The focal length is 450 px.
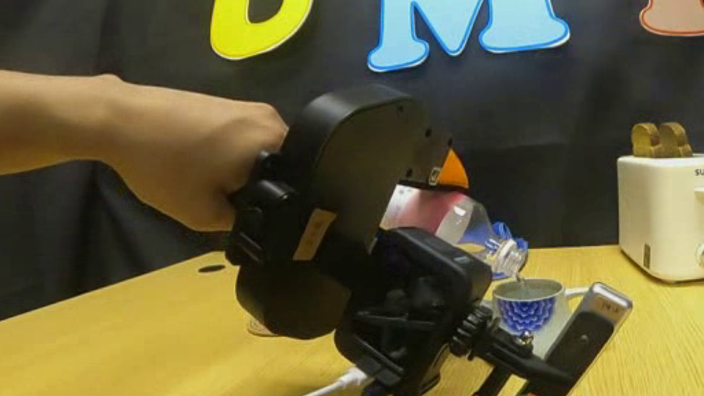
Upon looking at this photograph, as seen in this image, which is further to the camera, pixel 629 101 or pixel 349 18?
pixel 349 18

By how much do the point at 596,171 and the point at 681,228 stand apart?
25.0 centimetres

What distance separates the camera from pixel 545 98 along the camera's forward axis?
2.050 feet

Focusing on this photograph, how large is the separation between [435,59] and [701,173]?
467mm

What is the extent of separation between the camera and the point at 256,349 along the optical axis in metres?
0.41

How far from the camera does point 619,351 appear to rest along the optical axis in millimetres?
283

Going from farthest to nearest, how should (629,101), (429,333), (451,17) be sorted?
1. (451,17)
2. (629,101)
3. (429,333)

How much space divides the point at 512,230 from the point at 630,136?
0.862ft

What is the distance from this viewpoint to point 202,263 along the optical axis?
85.4cm

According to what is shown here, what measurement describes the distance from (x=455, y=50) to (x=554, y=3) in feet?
0.62

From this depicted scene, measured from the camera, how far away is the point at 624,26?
56.1 cm

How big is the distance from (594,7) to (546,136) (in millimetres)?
268

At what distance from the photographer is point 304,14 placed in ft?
2.52

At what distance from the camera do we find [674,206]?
380 mm

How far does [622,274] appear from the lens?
1.541 feet

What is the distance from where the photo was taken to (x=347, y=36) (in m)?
0.75

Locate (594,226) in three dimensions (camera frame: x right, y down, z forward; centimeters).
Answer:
(38.4, 5.1, 62.2)

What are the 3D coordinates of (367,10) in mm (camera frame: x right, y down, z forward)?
(6, -380, 732)

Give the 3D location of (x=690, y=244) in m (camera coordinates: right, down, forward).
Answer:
(0.363, 0.057, 0.372)

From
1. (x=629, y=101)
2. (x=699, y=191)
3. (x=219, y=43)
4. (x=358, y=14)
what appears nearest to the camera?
(x=699, y=191)

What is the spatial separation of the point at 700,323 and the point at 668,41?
21.24 inches

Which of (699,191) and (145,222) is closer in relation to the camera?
(699,191)

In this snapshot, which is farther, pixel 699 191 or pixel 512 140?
pixel 512 140
